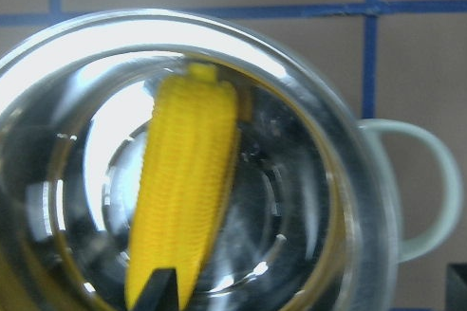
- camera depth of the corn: 25.3 cm.
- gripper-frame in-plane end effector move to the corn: 6.3 cm to the left and 2.6 cm up.
